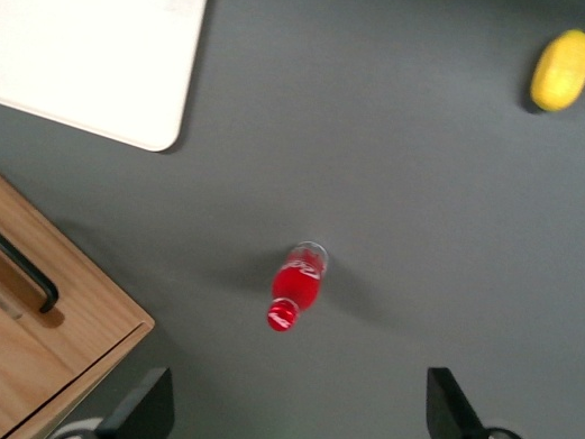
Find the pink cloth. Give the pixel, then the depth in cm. pink cloth not found
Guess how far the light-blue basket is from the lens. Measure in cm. no light-blue basket visible
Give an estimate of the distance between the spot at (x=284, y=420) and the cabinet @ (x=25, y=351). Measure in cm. 37.1 centimeters
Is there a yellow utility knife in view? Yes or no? no
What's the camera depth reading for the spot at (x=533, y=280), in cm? 55.1 centimeters
